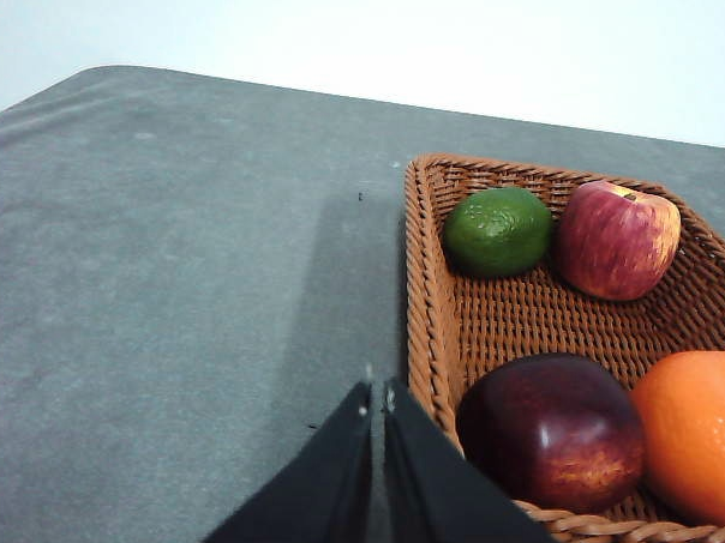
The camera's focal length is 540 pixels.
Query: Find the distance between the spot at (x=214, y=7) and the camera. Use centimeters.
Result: 66.6 cm
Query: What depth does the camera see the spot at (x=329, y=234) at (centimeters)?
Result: 41.5 cm
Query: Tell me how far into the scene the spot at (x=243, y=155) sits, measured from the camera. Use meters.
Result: 0.521 m
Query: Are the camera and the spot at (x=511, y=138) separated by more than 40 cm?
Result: yes
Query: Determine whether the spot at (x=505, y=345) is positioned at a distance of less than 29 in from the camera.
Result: yes
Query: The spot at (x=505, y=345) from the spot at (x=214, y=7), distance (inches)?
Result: 22.5 in
